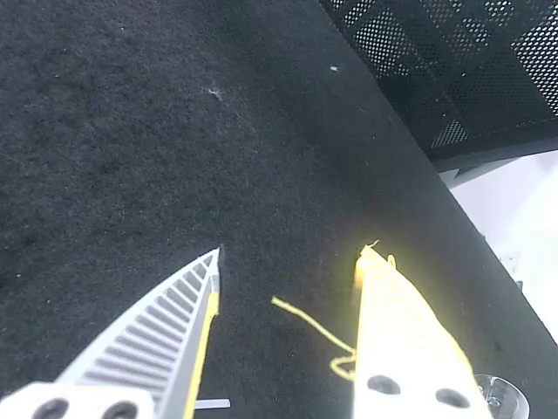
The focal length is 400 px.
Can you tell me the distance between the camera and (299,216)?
0.26 meters

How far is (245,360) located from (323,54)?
0.28m

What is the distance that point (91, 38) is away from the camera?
22.2 cm

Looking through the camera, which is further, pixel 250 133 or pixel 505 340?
pixel 505 340

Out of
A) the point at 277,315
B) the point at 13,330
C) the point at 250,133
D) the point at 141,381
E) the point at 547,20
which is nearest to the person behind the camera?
the point at 141,381

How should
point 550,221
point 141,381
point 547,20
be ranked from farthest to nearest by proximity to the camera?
point 550,221 → point 547,20 → point 141,381

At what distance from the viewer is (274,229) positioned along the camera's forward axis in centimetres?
24.3

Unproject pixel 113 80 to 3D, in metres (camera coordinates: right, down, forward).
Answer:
(-0.085, -0.068, 0.219)

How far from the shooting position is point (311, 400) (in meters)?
0.21

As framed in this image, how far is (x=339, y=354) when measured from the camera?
0.23 meters

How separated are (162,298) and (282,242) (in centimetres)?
15.1

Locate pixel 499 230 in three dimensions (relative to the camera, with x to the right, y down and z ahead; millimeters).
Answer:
(922, 104, 1597)

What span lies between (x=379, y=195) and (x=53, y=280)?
24.7 centimetres

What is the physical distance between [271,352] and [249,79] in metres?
0.19

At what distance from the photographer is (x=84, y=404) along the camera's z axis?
6.0 centimetres

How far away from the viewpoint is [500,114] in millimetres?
402

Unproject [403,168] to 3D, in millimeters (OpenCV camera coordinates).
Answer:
(125, -33, 370)

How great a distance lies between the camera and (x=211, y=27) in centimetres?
29.0

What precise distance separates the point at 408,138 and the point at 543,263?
4.199ft

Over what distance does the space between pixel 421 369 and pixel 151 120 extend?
188 millimetres

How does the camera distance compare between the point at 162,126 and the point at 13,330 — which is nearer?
the point at 13,330

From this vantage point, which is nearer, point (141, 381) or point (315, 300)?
point (141, 381)

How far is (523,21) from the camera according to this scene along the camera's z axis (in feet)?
1.14
